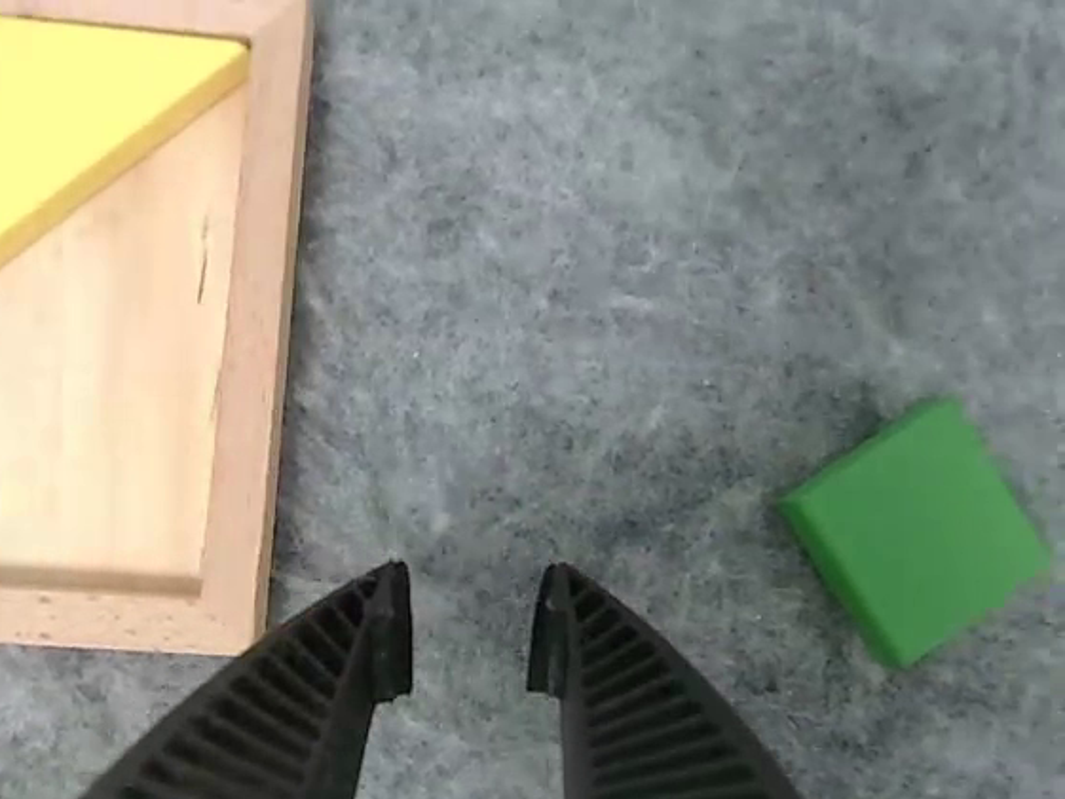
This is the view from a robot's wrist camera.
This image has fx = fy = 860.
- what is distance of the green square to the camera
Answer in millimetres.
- 158 millimetres
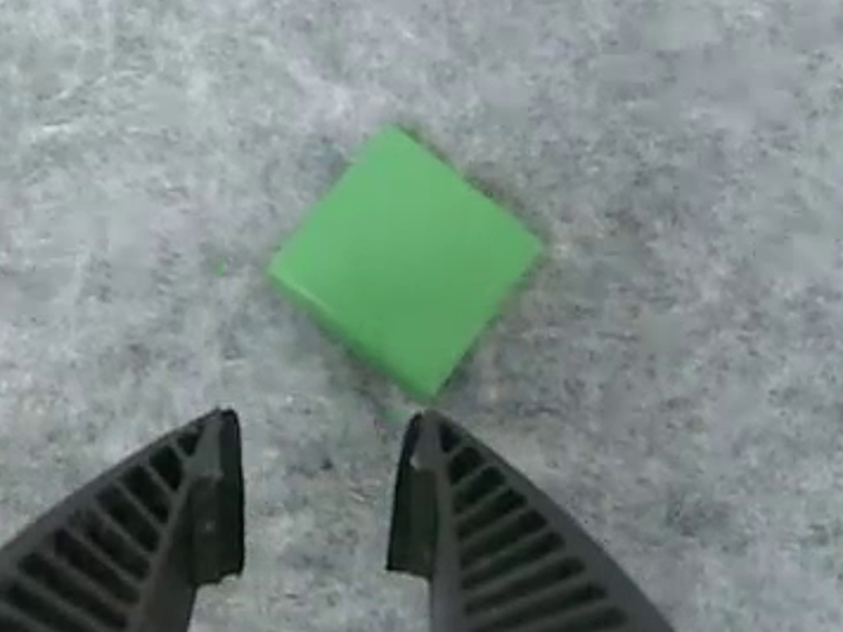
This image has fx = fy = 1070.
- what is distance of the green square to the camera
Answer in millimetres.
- 187 millimetres
